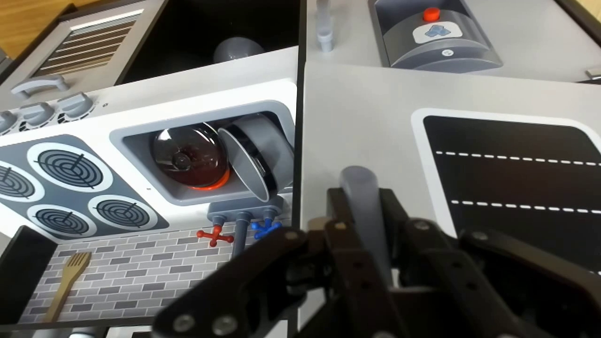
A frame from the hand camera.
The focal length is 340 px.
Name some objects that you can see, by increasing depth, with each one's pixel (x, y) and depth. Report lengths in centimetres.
1. gray round object: [258, 152], 44.0 cm
2. wooden fork: [77, 263], 67.8 cm
3. gray round object: [235, 47], 82.0 cm

